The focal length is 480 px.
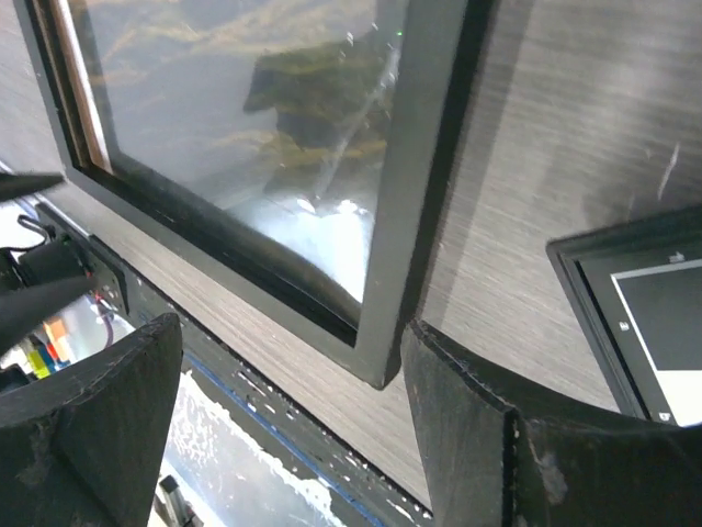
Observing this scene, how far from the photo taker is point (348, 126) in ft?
0.683

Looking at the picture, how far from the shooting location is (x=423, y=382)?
126 millimetres

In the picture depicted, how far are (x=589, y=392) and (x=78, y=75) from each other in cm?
38.7

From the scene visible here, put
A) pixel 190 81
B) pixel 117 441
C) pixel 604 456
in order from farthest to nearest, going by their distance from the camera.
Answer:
pixel 190 81 → pixel 117 441 → pixel 604 456

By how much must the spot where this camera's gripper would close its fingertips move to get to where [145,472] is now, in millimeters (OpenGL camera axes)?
(-31, -31, 39)

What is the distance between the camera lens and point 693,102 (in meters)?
0.142

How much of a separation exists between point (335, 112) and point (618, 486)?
0.596 ft

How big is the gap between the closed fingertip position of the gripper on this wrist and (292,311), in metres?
0.129

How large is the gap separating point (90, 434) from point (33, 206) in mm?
678

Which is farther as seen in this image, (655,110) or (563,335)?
(563,335)

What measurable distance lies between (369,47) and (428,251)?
0.286 feet

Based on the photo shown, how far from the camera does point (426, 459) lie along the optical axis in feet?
0.407

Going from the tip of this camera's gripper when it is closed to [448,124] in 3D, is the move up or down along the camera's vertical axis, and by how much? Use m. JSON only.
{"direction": "up", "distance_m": 0.069}

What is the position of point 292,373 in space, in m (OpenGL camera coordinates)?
(-0.046, -0.085, -0.363)

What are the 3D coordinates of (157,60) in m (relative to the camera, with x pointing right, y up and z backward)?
(-0.115, 0.121, -0.272)

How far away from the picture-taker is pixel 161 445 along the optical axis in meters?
0.124

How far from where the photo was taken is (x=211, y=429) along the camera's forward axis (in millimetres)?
544

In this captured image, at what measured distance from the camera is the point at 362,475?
0.368 meters

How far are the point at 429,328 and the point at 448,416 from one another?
0.032 meters

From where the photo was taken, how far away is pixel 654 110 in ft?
0.486

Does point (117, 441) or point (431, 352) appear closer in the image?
point (117, 441)

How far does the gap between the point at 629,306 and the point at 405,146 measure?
9.1 cm

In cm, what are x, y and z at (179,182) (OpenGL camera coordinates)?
(-12.1, 5.7, -32.3)

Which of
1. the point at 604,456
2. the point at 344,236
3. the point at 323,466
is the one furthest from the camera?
the point at 323,466

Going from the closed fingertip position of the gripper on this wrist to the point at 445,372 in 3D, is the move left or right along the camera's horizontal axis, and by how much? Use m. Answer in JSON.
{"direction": "right", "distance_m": 0.040}

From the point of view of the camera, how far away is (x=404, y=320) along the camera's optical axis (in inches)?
9.20

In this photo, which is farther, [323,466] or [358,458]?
[323,466]
